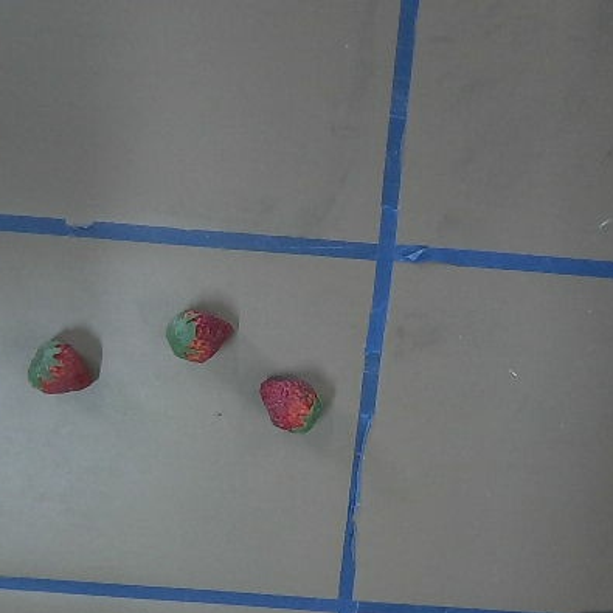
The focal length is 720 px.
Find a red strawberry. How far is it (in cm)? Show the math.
Location: (196, 334)
Endpoints: (176, 354), (215, 315)
Span in pixels = √((215 − 176)² + (354 − 315)²) = 55 px
Real span ≈ 3.3 cm
Depth = focal length × real span / span in pixels = 720 × 3.3 / 55 = 43.2 cm
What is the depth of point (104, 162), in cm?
41.4
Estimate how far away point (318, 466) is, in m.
0.462
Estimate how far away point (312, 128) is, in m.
0.409
